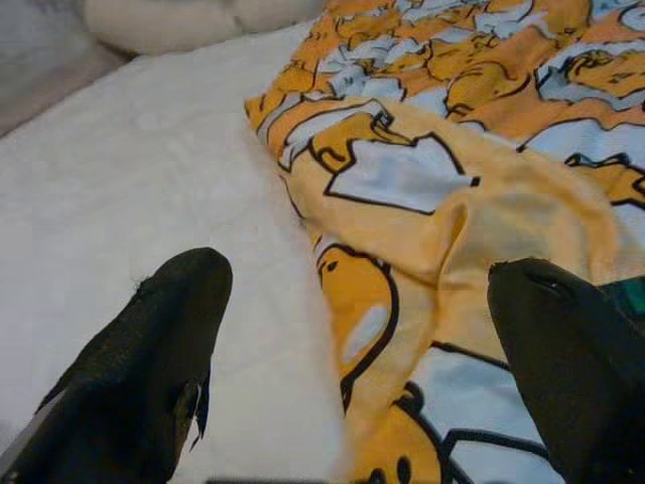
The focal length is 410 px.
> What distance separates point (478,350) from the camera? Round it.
That's 23 cm.
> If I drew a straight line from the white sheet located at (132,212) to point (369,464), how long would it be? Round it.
47 cm
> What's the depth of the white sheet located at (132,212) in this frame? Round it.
I'd say 56 cm.
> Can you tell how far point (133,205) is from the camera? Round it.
Somewhere near 57 cm.
